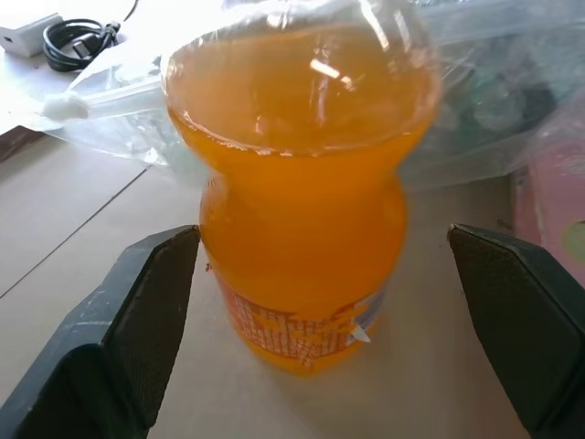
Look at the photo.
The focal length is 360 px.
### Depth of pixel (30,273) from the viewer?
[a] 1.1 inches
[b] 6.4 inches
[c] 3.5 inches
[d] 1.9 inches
[b] 6.4 inches

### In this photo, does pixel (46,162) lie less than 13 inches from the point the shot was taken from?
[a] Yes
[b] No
[a] Yes

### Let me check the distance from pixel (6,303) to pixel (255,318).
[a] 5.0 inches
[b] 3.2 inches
[a] 5.0 inches

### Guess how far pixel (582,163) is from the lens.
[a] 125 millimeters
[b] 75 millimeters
[a] 125 millimeters

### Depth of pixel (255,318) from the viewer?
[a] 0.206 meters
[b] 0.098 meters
[b] 0.098 meters

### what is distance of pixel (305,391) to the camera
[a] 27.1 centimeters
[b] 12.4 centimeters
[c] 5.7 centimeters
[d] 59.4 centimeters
[b] 12.4 centimeters

